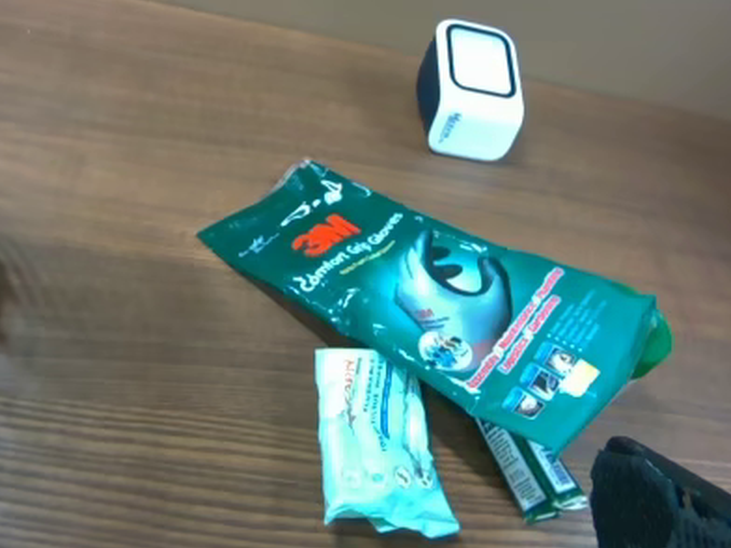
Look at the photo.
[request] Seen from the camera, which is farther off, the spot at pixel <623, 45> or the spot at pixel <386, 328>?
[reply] the spot at pixel <623, 45>
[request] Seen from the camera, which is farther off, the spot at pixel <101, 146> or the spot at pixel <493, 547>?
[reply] the spot at pixel <101, 146>
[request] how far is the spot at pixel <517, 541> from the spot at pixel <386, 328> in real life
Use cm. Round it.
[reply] 15cm
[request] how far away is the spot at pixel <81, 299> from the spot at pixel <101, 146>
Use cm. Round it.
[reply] 16cm
